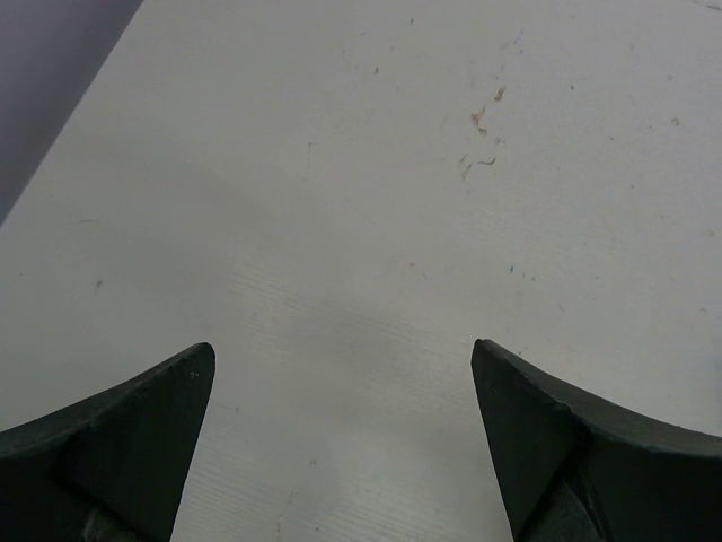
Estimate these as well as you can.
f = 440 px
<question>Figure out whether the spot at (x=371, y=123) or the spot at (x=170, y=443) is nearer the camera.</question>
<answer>spot at (x=170, y=443)</answer>
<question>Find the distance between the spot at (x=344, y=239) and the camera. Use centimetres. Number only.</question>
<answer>32.9</answer>
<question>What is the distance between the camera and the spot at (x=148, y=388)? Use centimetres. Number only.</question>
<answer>10.4</answer>
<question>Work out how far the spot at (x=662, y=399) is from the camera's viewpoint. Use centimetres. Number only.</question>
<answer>32.4</answer>
